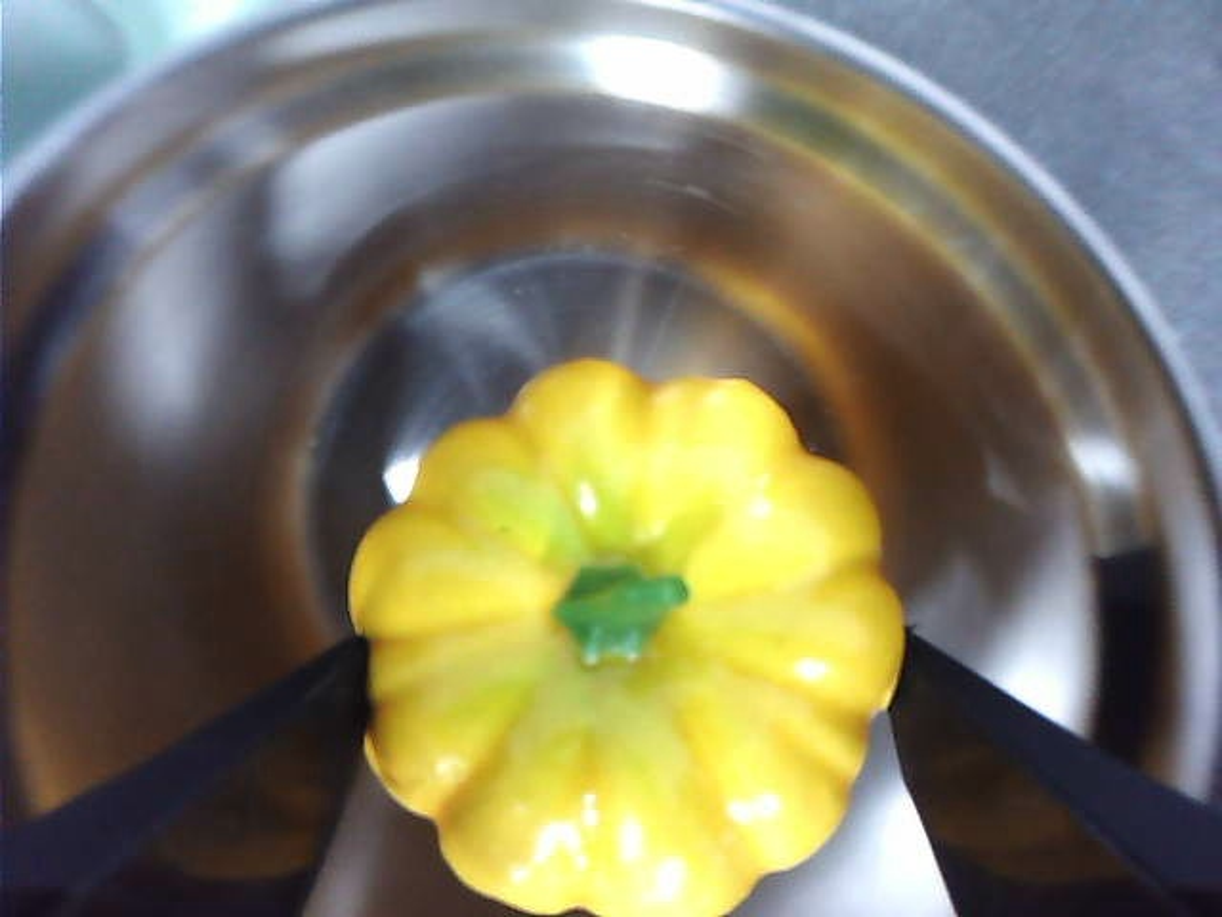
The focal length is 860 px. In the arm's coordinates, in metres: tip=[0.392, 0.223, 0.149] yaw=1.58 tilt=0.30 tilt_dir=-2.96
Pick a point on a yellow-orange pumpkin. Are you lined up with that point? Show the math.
Yellow-orange pumpkin: pixel (621, 631)
Where the gripper would land: (633, 662)
Gap right in the image ≈ -0.001 m
Gap up in the image ≈ 0.012 m
Image right, in the arm's axes = (cos(yaw), sin(yaw)) = (cos(1.58), sin(1.58)) = (-0.009, 1.000)
Image up, in the arm's axes = (-sin(yaw), cos(yaw)) = (-1.000, -0.009)
Move = gap right × image right + gap up × image up = -0.001 × (-0.009, 1.000) + 0.012 × (-1.000, -0.009) = (-0.012, -0.001) m
Target = tip + move = (0.392, 0.223) + (-0.012, -0.001) = (0.380, 0.222) m
Length of the move = √((-0.012)² + (-0.001)²) = 0.012 m
Lined up (within 0.02 m)? 0.012 < 0.02, so yes
